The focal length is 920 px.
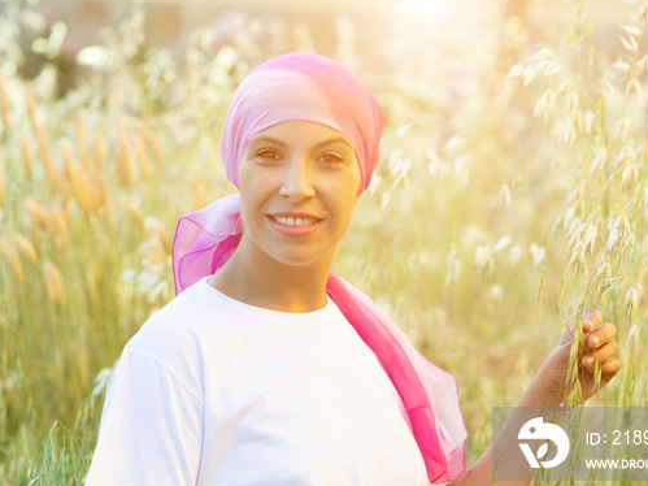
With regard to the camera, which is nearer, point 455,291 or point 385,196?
point 385,196

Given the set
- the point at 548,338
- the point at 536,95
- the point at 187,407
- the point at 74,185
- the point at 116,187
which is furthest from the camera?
the point at 536,95

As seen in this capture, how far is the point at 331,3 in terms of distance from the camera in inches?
387

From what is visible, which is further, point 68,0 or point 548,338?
point 68,0

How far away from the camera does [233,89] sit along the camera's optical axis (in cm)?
382

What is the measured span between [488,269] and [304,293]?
25.0 inches

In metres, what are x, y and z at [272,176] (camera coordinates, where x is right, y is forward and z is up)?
(-0.07, 1.21, 0.09)

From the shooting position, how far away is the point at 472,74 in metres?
5.18

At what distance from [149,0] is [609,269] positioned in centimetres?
918

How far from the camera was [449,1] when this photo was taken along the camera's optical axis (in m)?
9.64

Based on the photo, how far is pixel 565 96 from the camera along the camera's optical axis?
1618 millimetres

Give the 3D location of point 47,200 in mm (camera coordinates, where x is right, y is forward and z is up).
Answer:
(-929, 3070, 142)

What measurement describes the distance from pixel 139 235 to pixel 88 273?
0.24 metres

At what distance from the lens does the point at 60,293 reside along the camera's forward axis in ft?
7.15

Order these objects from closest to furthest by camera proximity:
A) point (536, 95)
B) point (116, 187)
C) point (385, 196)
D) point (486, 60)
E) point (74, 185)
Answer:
1. point (385, 196)
2. point (74, 185)
3. point (116, 187)
4. point (486, 60)
5. point (536, 95)

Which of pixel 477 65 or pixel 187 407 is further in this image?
pixel 477 65

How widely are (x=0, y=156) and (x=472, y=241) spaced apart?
74.9 inches

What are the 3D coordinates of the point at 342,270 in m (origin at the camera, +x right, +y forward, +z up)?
(0.04, 2.11, -0.06)

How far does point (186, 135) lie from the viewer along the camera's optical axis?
3259 mm

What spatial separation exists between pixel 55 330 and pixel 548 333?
1453 millimetres

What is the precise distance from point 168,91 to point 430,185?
2.47 meters

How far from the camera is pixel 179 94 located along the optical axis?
341 cm

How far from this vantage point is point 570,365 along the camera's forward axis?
1.31 metres
